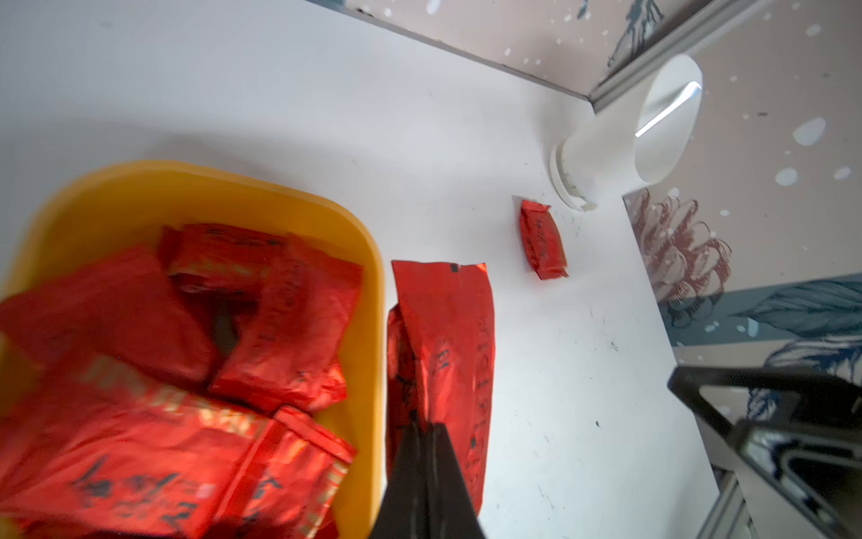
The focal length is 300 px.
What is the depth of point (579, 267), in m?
0.457
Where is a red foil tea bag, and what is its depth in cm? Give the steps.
Position in the image: (540, 234)
Edge pixels: (532, 201), (550, 278)
Apparent size = sqrt((550 - 532)^2 + (278 - 201)^2) = 79 px
Actual size ≈ 10.1 cm
Distance from the camera = focal length * actual size / apparent size = 300 * 10.1 / 79 = 38.4 cm
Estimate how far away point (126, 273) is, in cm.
14.5
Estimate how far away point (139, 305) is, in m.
0.146
